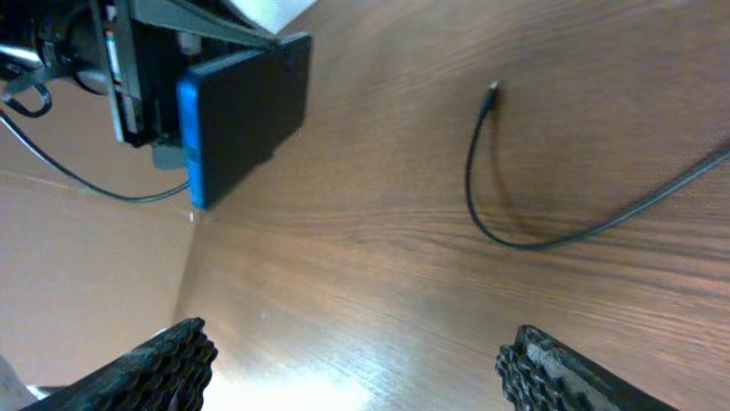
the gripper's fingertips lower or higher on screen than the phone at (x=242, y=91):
lower
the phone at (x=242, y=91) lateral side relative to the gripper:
left
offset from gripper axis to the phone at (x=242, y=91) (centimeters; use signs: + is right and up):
(-6.8, 4.3)
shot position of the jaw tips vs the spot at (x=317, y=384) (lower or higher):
higher
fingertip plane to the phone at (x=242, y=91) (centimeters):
14.2
